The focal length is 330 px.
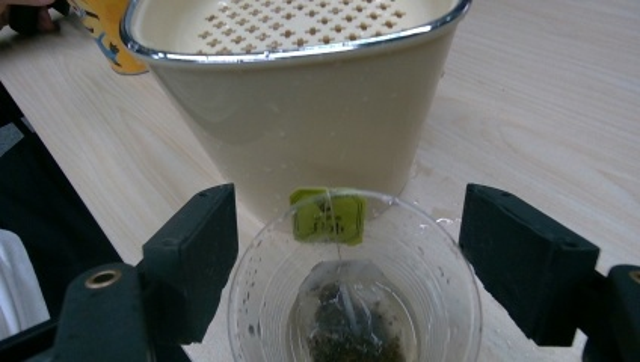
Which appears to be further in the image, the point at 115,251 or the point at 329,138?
the point at 115,251

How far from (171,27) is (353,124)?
0.10 m

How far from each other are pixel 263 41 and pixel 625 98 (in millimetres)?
288

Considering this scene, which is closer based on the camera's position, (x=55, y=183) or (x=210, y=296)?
(x=210, y=296)

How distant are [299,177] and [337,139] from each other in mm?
30

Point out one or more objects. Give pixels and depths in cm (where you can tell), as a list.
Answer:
- perforated strainer insert (301, 21): 16.7 cm
- green tag (328, 216)
- clear plastic cup (355, 300)

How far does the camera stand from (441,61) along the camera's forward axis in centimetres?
13.1

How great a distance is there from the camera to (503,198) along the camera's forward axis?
84 mm

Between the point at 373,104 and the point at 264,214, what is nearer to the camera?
the point at 373,104

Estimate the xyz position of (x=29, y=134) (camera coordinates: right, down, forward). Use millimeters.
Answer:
(-276, -45, 310)

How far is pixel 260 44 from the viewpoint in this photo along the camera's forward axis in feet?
0.52

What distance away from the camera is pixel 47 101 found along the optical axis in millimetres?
321

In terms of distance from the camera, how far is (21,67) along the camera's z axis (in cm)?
36.4

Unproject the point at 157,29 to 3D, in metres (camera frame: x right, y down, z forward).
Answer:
(-0.073, -0.069, 0.148)

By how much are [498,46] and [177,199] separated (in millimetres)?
322

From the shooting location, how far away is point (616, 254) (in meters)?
0.19

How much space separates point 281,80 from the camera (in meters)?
0.11

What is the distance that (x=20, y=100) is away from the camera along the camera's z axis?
325 mm
